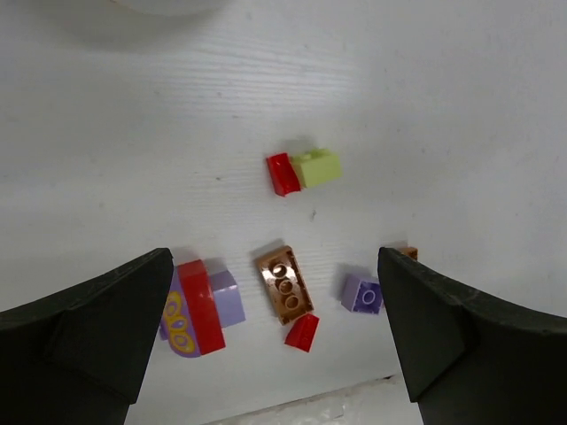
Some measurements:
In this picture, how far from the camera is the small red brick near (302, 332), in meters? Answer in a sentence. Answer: The small red brick near (302, 332) lies at roughly 0.306 m from the camera.
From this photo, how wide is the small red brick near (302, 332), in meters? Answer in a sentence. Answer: The estimated width of the small red brick near (302, 332) is 0.021 m.
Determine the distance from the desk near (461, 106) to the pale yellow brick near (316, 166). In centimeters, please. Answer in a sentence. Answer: The distance of the desk near (461, 106) from the pale yellow brick near (316, 166) is about 18.1 cm.
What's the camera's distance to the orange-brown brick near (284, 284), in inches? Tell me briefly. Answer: The orange-brown brick near (284, 284) sits 11.8 in from the camera.
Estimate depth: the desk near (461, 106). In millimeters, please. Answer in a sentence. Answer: Relative to the camera, the desk near (461, 106) sits at a depth of 337 mm.
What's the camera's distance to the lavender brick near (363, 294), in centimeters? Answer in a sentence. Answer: Looking through the camera, the lavender brick near (363, 294) is about 31.2 cm away.
